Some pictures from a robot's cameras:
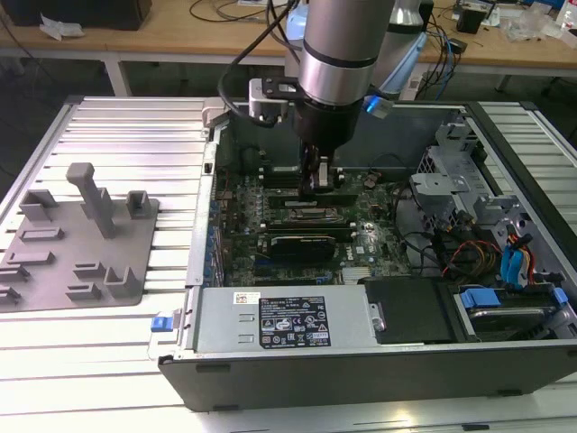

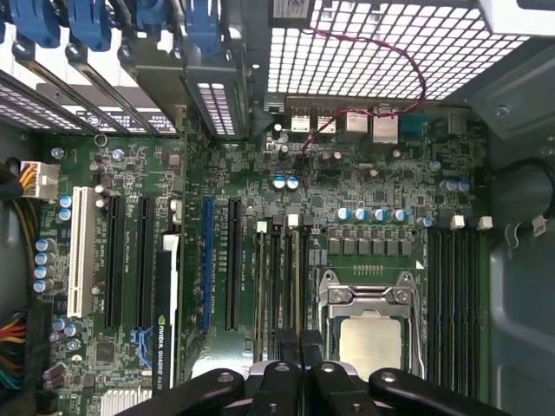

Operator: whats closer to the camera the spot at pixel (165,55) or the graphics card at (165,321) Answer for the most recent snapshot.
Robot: the spot at pixel (165,55)
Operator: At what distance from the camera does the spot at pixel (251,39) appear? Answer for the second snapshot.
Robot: 0.145 meters
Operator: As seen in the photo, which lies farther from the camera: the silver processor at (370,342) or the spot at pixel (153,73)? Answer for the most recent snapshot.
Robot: the silver processor at (370,342)
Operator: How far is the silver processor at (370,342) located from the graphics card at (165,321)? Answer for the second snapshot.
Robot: 0.142 meters
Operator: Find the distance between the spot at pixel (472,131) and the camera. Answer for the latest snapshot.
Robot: 0.256 meters
